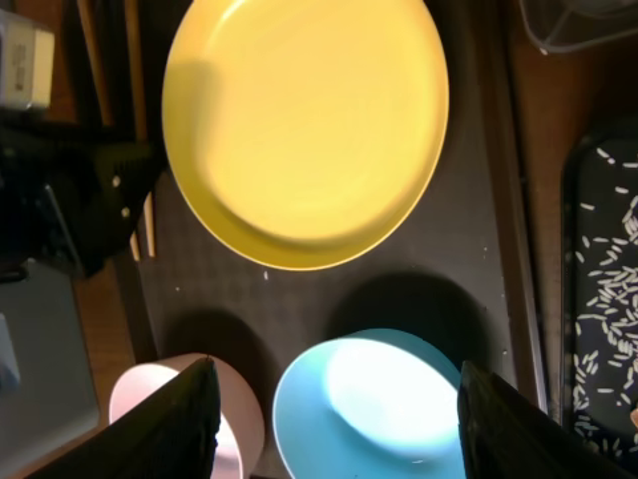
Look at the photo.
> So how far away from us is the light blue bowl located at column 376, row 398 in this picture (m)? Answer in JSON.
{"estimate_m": 0.271}
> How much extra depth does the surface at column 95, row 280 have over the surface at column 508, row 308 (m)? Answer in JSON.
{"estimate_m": 0.143}
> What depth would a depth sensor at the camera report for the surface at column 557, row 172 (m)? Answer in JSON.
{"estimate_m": 0.210}
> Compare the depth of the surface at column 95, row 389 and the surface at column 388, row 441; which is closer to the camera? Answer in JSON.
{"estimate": "surface at column 388, row 441"}
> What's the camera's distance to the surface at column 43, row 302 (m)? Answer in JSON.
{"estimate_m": 0.371}
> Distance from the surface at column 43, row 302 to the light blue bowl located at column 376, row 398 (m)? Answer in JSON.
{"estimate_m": 0.292}
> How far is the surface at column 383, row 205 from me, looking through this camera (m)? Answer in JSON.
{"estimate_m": 0.248}
